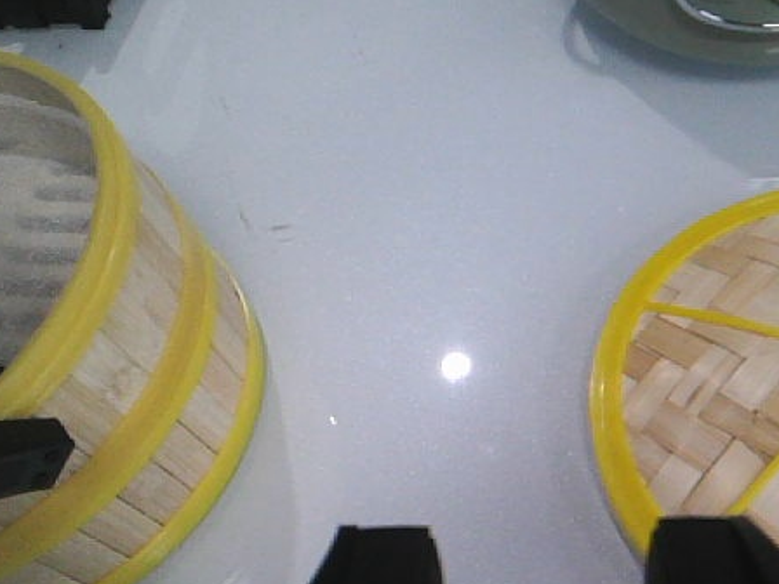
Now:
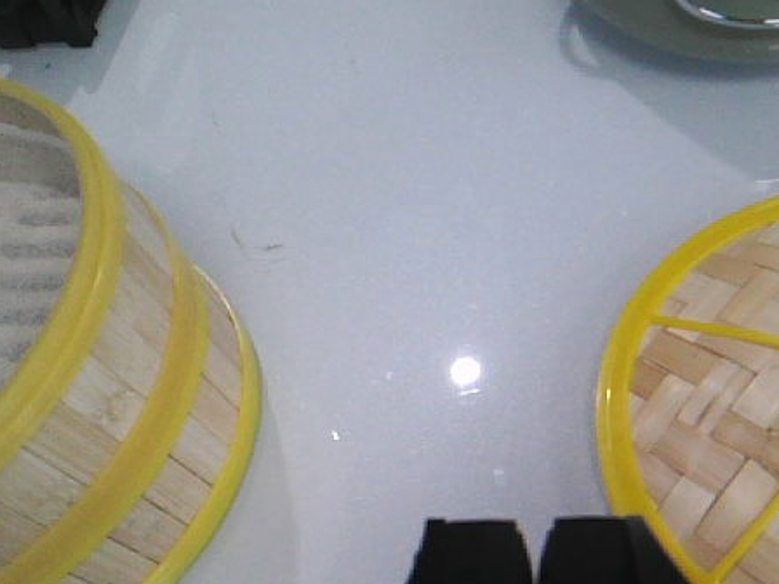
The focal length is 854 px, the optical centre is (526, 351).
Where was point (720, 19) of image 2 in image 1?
[720, 22]
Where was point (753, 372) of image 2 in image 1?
[742, 358]
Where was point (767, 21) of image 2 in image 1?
[765, 25]
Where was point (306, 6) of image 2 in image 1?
out of view
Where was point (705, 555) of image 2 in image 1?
hidden
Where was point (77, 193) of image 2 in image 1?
[92, 170]
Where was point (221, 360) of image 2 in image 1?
[229, 333]
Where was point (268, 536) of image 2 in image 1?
[269, 504]
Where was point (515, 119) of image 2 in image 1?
[518, 112]
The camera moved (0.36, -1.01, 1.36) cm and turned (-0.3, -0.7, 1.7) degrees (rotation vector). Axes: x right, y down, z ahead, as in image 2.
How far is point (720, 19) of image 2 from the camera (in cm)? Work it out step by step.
Match in image 1: (720, 22)
Lens distortion: small
With the camera's turn undone = (720, 22) rotated by (0.3, 0.7, -1.7) degrees = (721, 10)
Parallax in y = 10 - 19 = -9 px, too small to triangulate
Estimated depth ≈ 40.3 cm
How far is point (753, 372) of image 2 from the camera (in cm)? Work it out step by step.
Match in image 1: (742, 358)
Lens distortion: small
With the camera's turn undone = (742, 358) rotated by (0.3, 0.7, -1.7) degrees = (753, 347)
Parallax in y = 347 - 372 = -25 px
Pixels from centre = 347 - 351 = -4 px
Depth = (focal length * move down - pixels from centre * move ahead) / parallax = (854 * (-1.01) - (-4) * 1.36) / (-25) = (-862.54 - (-5.44)) / (-25) = -857.1 / (-25) = 34.3 cm
